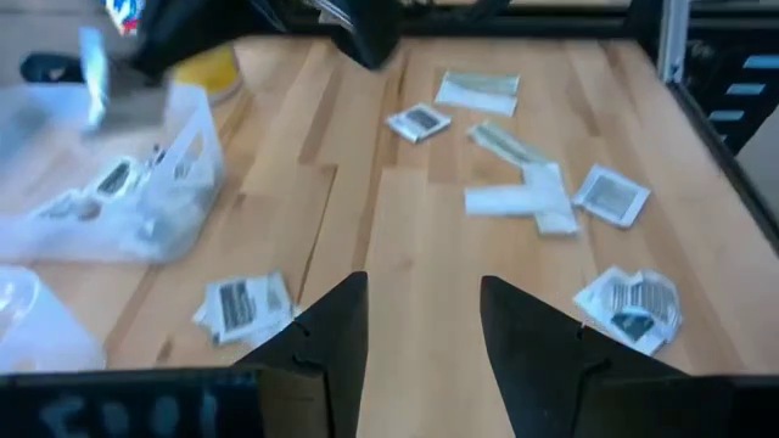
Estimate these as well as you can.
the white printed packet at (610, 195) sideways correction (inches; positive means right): 7.1
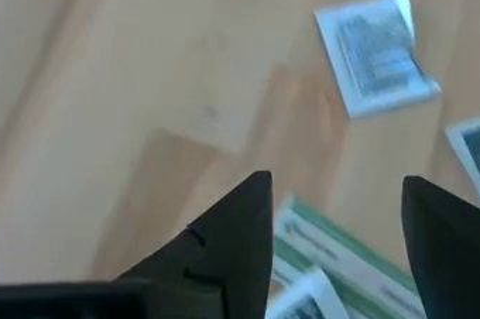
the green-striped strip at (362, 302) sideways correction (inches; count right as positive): 0.6
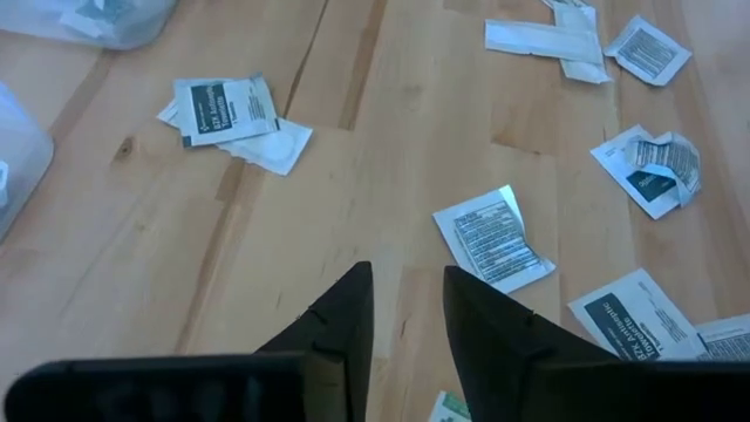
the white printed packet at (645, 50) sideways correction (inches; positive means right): 7.7
